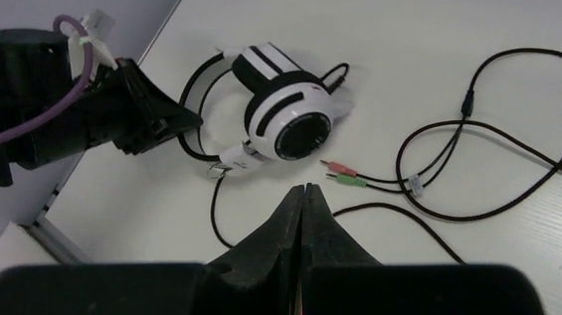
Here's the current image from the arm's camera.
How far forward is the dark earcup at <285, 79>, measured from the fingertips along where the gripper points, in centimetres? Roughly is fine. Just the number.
22
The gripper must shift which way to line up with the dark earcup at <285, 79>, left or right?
left
